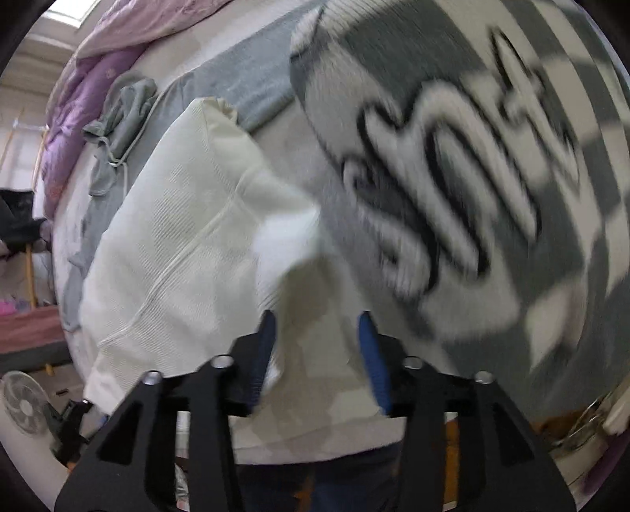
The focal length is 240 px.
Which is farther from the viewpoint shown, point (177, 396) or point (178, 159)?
point (178, 159)

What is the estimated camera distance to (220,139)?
168 millimetres

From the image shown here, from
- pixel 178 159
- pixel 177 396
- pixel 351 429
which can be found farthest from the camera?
pixel 351 429

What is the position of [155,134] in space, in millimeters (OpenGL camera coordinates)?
(-253, 192, -290)

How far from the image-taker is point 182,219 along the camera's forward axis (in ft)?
0.57

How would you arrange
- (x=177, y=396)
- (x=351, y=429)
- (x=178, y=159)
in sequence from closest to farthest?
(x=177, y=396) → (x=178, y=159) → (x=351, y=429)

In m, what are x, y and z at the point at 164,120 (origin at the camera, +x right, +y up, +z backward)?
(-0.235, 0.212, -0.283)

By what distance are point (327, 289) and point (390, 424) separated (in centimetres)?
15.8

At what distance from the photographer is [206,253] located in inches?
6.89

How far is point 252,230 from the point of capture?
0.577 feet

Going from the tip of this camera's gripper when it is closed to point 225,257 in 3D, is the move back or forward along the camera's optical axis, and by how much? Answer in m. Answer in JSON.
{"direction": "forward", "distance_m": 0.044}

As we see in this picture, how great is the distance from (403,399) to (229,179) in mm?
177

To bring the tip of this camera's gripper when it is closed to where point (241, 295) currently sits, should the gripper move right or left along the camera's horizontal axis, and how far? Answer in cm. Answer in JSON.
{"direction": "left", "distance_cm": 5.5}

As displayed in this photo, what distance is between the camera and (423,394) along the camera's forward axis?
6.2 cm

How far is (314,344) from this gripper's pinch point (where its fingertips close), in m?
0.10

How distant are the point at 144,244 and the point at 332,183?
181 mm

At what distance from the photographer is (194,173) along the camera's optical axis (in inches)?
6.63

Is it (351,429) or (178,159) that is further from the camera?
(351,429)

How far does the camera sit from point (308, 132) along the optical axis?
0.21 meters

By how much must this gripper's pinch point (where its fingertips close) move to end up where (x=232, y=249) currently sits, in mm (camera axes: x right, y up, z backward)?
(-62, 41, -44)

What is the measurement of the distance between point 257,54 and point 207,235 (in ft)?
0.83

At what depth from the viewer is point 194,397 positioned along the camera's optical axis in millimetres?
59

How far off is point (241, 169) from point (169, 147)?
7.7 cm

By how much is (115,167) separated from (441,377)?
0.54 metres

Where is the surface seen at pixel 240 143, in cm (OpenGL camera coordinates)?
(-5.9, 8.9, -17.3)

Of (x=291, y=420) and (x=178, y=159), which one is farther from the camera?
(x=291, y=420)

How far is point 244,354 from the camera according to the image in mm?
85
